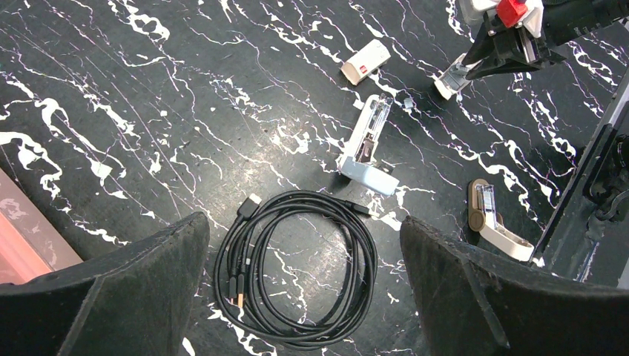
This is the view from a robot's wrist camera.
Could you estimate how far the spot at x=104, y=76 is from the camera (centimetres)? About 31.8 centimetres
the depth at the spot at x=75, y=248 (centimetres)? About 28.8 centimetres
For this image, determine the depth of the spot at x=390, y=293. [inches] About 13.9 inches
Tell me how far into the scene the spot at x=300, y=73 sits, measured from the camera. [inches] About 14.6 inches
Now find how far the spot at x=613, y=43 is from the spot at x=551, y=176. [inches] About 10.9 inches
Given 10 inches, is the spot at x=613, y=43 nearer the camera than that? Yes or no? No
